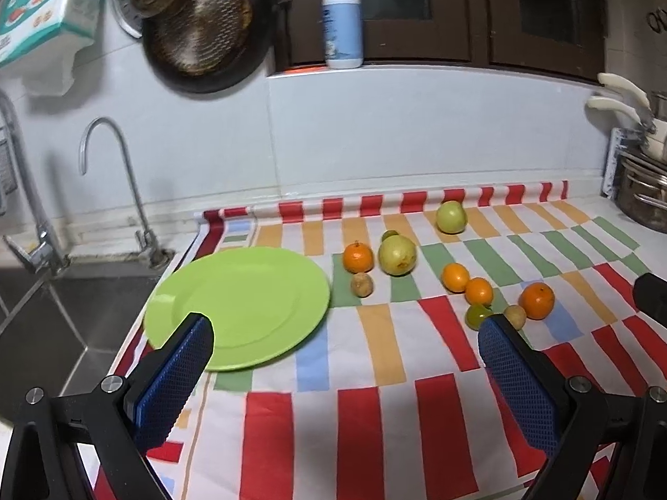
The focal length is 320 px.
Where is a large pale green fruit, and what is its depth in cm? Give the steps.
Location: (450, 214)
Edge pixels: (451, 200), (451, 233)
Apparent size = 233 - 200 = 33 px
Physical size ≈ 5.0 cm
Depth = focal length * physical size / apparent size = 320 * 5.0 / 33 = 48.5 cm
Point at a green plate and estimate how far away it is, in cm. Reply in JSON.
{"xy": [263, 297], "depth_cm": 36.6}
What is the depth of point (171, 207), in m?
0.535
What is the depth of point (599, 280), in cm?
34.0
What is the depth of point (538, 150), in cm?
55.0
